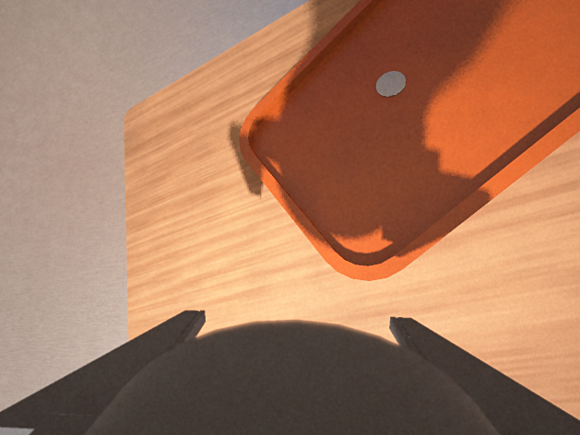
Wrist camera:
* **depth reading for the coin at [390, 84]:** 163 mm
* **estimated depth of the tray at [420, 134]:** 152 mm
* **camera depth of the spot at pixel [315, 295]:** 158 mm
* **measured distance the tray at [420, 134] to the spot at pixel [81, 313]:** 317 mm
